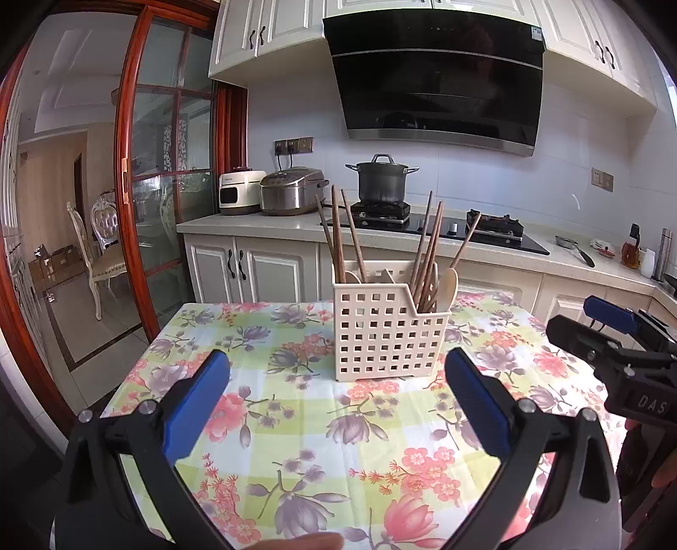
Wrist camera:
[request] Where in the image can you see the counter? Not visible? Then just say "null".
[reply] (x=295, y=427)
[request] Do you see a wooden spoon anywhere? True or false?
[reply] True.
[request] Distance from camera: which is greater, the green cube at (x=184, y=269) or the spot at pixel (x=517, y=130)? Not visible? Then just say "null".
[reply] null
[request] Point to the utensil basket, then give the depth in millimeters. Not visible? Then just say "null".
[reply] (x=389, y=334), 311 millimeters
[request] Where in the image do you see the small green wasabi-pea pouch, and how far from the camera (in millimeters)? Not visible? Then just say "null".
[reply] null
